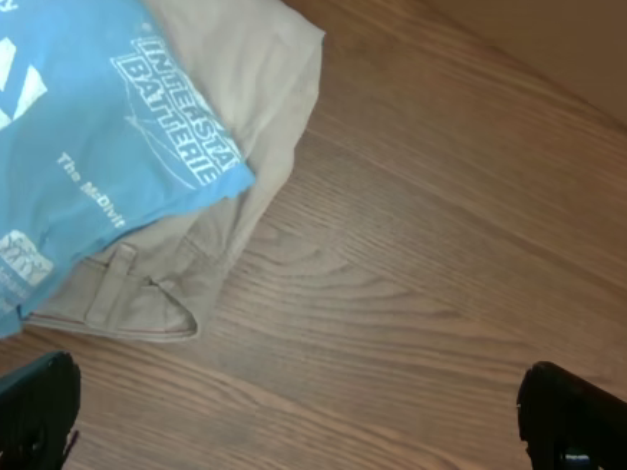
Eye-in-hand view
How far in front of the end effector tip, along its axis, is the blue cloth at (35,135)? Report lengths in cm. Leave out the unit.
18.3
What distance along the pointing axis separates the jaws from the beige garment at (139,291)? Report lengths in cm. Leave out the unit.
17.9
State whether the blue cloth appears left or right of the gripper.
left
Should the hand be moved left or right to match up with the beige garment?
left
